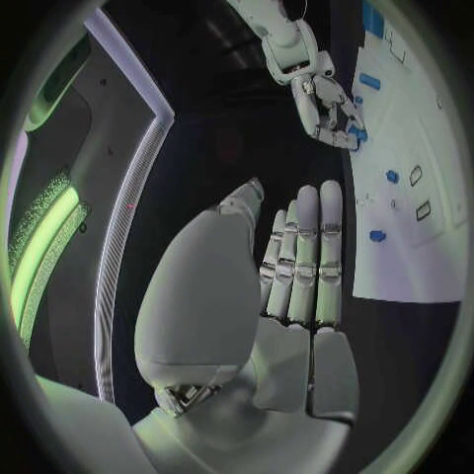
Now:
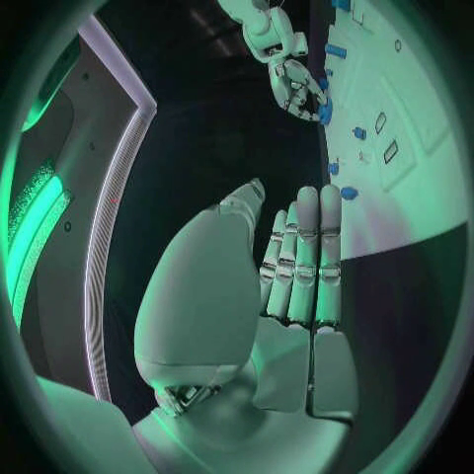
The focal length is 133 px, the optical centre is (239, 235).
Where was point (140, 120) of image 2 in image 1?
[158, 129]
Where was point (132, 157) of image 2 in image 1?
[149, 165]
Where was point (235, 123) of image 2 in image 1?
[254, 139]
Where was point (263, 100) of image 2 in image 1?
[282, 115]
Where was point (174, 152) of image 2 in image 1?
[191, 164]
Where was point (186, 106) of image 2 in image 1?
[203, 117]
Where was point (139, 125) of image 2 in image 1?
[157, 134]
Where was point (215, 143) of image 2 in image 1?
[234, 159]
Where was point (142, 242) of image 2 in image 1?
[157, 252]
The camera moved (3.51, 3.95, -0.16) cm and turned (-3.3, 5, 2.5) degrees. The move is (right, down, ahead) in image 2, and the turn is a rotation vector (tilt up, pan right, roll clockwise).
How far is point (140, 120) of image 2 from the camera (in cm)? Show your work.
Same point in image 1: (158, 129)
Lens distortion: too large to triangulate
Depth by eye ≈ 112.9 cm
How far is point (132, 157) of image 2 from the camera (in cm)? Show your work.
Same point in image 1: (149, 165)
Lens distortion: too large to triangulate
Depth by eye ≈ 108.7 cm
